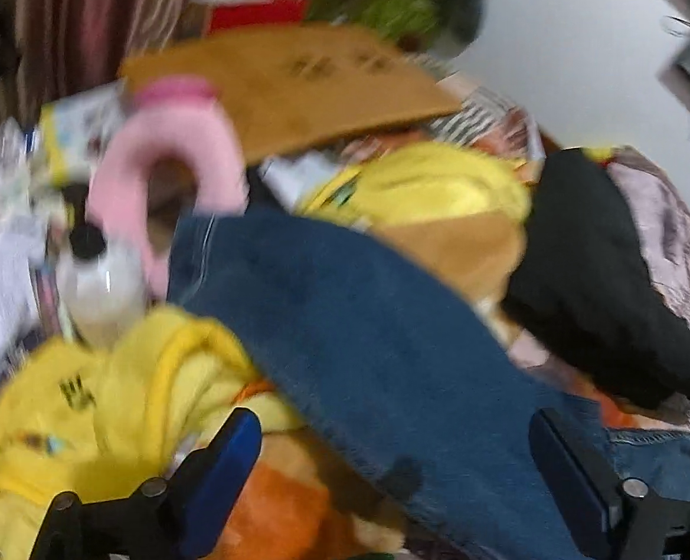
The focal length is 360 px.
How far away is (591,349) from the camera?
0.891ft

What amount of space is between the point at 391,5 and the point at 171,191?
1.143 metres

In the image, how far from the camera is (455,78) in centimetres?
85.1

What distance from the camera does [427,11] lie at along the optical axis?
3.664 feet

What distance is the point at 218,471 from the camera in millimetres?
82

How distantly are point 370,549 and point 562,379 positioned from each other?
0.681 ft

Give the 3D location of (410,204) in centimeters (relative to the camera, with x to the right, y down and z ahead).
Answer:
(4.8, -5.8, 26.6)

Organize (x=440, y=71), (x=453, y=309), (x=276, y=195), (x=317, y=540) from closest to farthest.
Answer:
1. (x=317, y=540)
2. (x=453, y=309)
3. (x=276, y=195)
4. (x=440, y=71)

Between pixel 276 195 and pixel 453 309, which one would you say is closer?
pixel 453 309

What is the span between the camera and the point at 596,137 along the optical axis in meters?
1.128

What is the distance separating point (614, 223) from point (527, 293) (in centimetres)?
13.3

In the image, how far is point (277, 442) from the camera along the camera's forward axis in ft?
0.548

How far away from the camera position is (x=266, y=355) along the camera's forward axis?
6.76 inches

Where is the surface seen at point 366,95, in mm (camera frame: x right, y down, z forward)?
(24, -272, 485)

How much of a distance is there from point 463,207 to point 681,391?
29.7 centimetres

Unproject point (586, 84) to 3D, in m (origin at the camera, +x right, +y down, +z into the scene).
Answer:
(0.907, -0.817, 1.047)

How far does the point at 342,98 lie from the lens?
1.515 ft

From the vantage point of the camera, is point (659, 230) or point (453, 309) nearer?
point (453, 309)

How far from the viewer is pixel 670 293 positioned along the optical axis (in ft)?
1.288

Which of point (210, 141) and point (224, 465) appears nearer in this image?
point (224, 465)

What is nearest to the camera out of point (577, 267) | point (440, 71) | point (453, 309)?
point (453, 309)

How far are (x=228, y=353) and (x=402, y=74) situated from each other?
595 mm

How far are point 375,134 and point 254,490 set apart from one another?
493 millimetres
